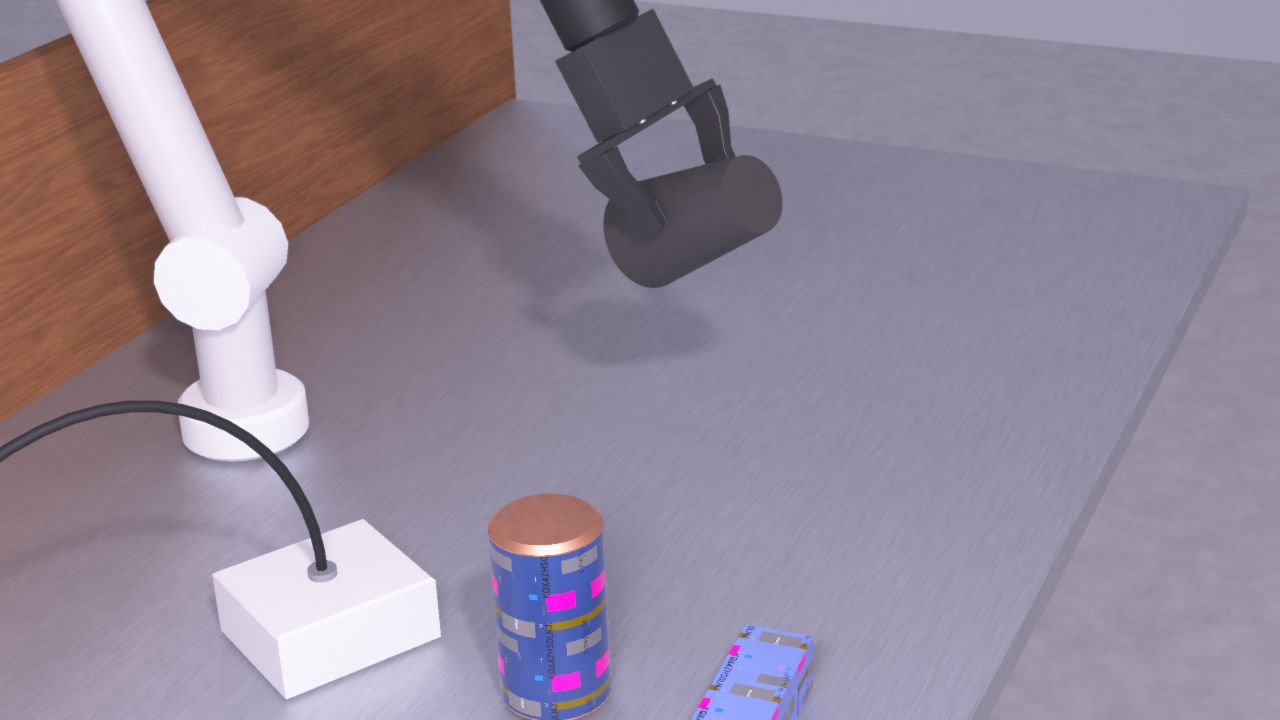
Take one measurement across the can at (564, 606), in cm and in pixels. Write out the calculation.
Actual size ≈ 6.4 cm
Edges: (495, 610), (606, 604)
Size in the image = √((606 - 495)² + (610 - 604)²) = 111 px
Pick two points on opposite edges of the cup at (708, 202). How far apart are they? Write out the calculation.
Actual size ≈ 12.7 cm
Edges: (611, 254), (771, 170)
Size in the image = √((771 - 611)² + (254 - 170)²) = 181 px
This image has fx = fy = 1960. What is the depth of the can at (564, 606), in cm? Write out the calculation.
Depth = focal length × actual size / size in the image = 1960 × 6.4 / 111 = 113.0 cm
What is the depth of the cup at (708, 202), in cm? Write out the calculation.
Depth = focal length × actual size / size in the image = 1960 × 12.7 / 181 = 137.5 cm
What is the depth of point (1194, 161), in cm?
450.3
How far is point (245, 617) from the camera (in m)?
1.199
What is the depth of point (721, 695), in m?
1.109
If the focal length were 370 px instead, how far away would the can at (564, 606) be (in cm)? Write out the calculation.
Depth = focal length × actual size / size in the image = 370 × 6.4 / 111 = 21.3 cm
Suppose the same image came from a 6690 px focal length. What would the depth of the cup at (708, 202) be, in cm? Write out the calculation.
Depth = focal length × actual size / size in the image = 6690 × 12.7 / 181 = 469.4 cm
